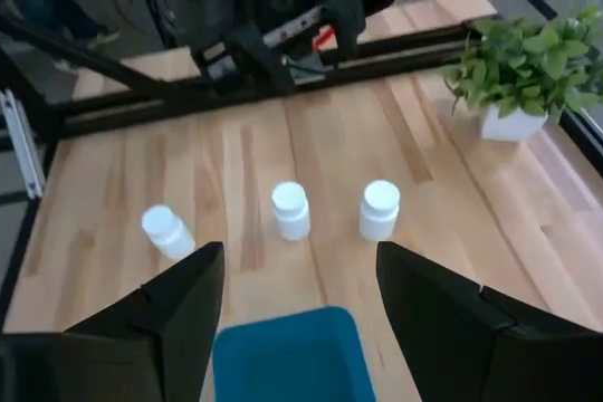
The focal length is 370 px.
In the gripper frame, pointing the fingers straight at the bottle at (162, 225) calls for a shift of 12.9 centimetres to the left and 10.4 centimetres down.
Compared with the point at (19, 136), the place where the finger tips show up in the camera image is lower.
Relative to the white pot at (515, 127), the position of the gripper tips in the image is lower.
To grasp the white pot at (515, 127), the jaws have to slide right.
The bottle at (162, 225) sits 30.5 centimetres from the gripper's fingertips.
